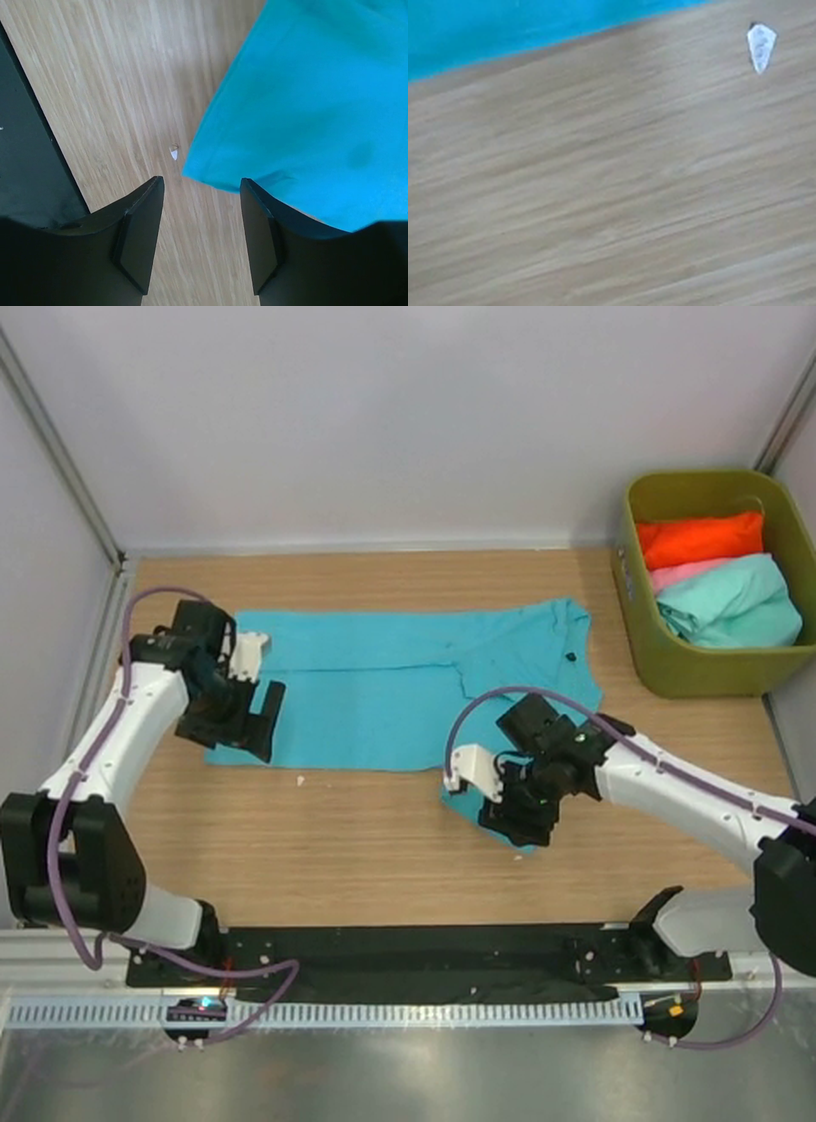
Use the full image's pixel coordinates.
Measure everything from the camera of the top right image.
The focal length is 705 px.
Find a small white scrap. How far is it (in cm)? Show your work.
Location: (763, 45)
Endpoints: (761, 24), (761, 72)
Apparent size = 72 - 24 = 48 px
Real size ≈ 1.5 cm
Distance = focal length * real size / apparent size = 705 * 1.5 / 48 = 22.0 cm
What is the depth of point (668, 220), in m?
0.263
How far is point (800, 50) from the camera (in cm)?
23.0
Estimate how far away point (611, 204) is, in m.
0.257
